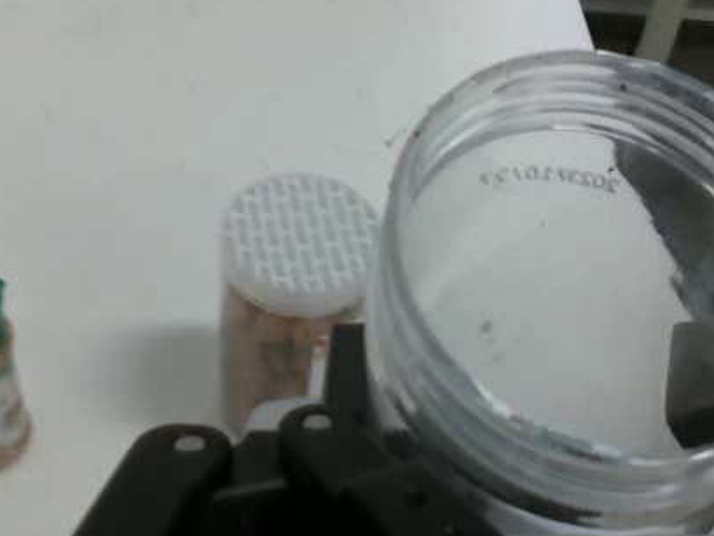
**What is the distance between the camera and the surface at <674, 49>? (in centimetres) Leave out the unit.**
161

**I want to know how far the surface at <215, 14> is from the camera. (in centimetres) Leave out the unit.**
69

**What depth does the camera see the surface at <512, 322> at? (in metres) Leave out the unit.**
0.18

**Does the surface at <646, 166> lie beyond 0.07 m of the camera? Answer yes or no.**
Yes.

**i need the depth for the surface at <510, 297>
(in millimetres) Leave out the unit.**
184

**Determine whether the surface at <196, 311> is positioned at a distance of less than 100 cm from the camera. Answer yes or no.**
Yes.

